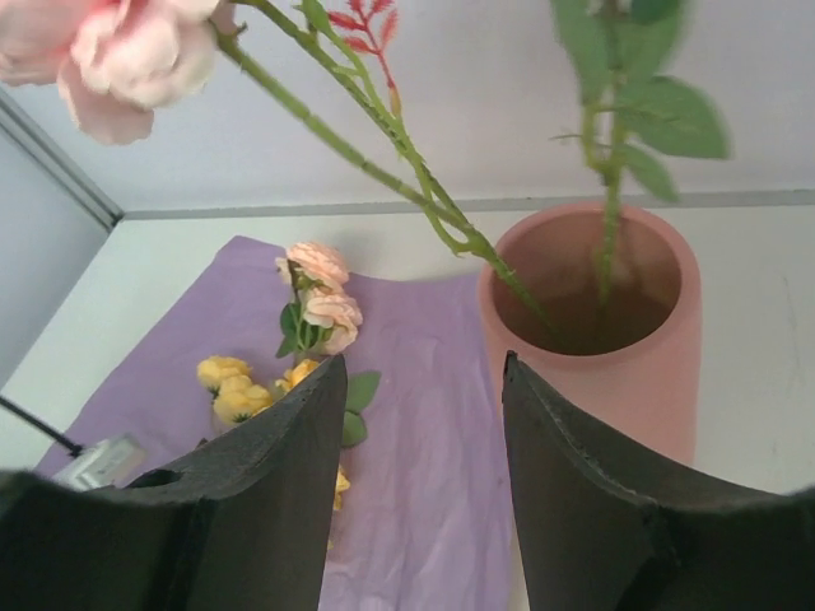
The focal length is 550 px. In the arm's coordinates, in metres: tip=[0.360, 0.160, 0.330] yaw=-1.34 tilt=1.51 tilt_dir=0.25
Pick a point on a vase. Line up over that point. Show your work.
Vase: pixel (614, 357)
Spot straight below the gripper: (546, 574)
Error right in the picture ≈ 0.055 m
Error up in the picture ≈ 0.027 m
Picture right, in the arm's axes = (cos(yaw), sin(yaw)) = (cos(-1.34), sin(-1.34)) = (0.229, -0.973)
Picture up, in the arm's axes = (-sin(yaw), cos(yaw)) = (0.973, 0.229)
Move = error right · picture right + error up · picture up = 0.055 · (0.229, -0.973) + 0.027 · (0.973, 0.229) = (0.039, -0.047) m
Target = tip + move = (0.360, 0.160) + (0.039, -0.047) = (0.399, 0.113) m
Length of the move = √(0.039² + (-0.047)²) = 0.061 m
Lined up to begin with (within 0.02 m)? 0.061 ≥ 0.02, so no
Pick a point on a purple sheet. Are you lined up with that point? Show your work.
Purple sheet: pixel (419, 556)
Spot straight below the gripper: (546, 574)
Error right in the picture ≈ -0.090 m
Error up in the picture ≈ 0.013 m
Picture right, in the arm's axes = (cos(yaw), sin(yaw)) = (cos(-1.34), sin(-1.34)) = (0.229, -0.973)
Picture up, in the arm's axes = (-sin(yaw), cos(yaw)) = (0.973, 0.229)
Move = error right · picture right + error up · picture up = -0.090 · (0.229, -0.973) + 0.013 · (0.973, 0.229) = (-0.008, 0.091) m
Target = tip + move = (0.360, 0.160) + (-0.008, 0.091) = (0.352, 0.251) m
Length of the move = √((-0.008)² + 0.091²) = 0.091 m
Lined up (within 0.02 m)? 0.091 ≥ 0.02, so no
